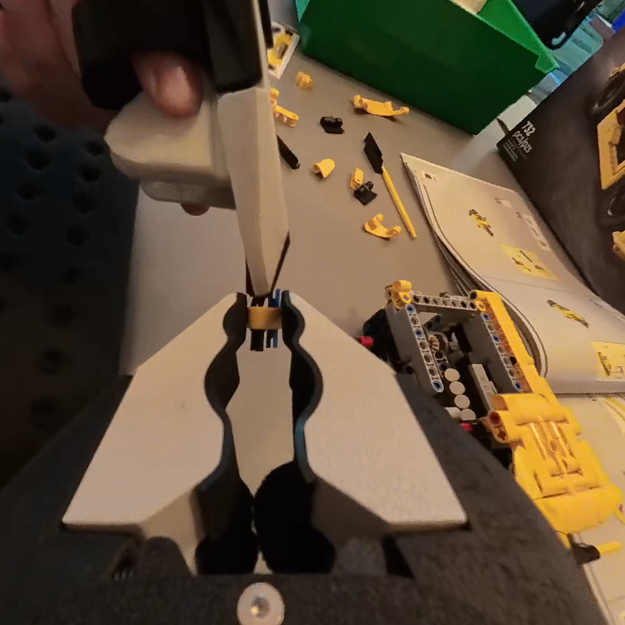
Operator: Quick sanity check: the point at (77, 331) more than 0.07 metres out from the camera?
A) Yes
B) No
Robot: A
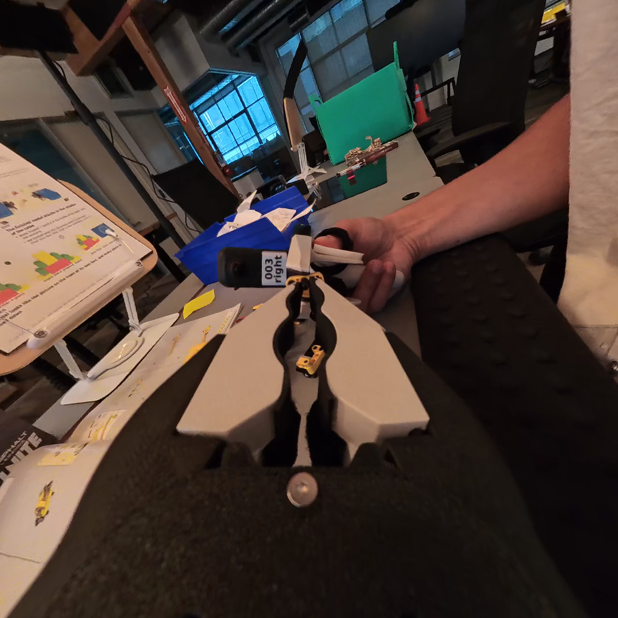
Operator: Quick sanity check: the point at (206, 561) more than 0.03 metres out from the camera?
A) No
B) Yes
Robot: B
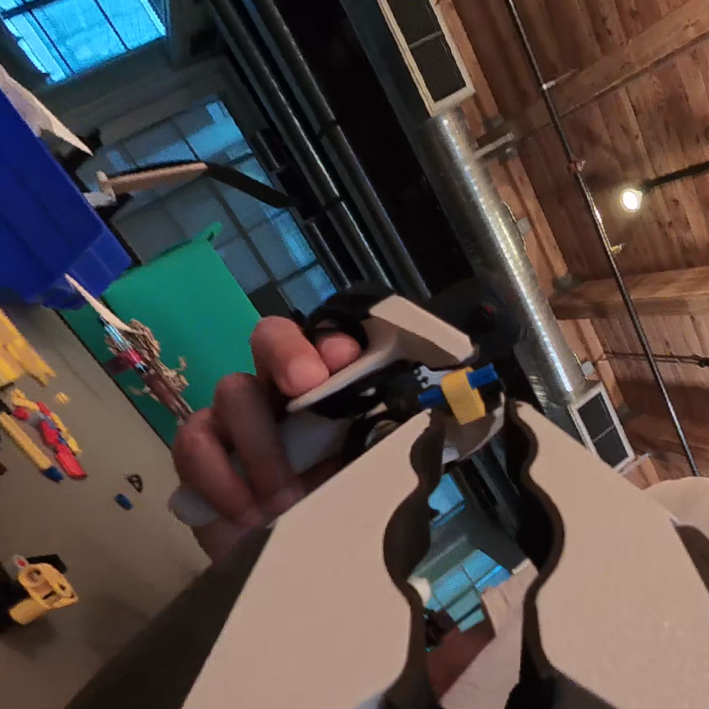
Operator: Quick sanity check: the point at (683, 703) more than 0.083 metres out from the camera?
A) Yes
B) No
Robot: B
